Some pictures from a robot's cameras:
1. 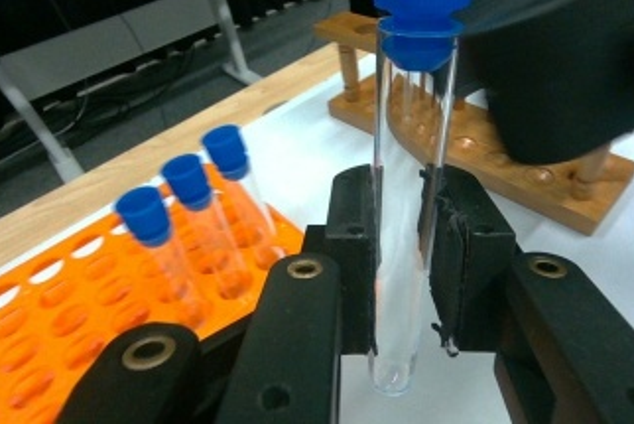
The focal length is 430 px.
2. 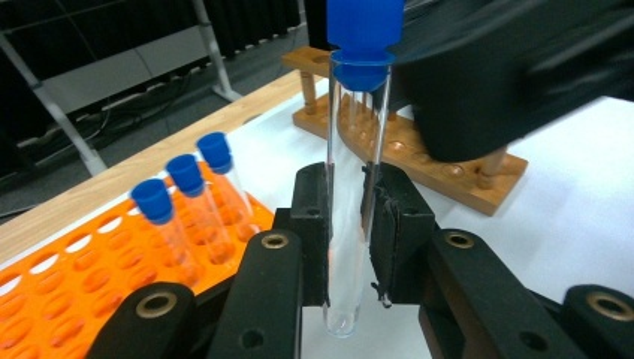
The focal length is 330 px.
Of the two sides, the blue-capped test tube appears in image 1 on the left.
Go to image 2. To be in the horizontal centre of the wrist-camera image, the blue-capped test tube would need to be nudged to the right.
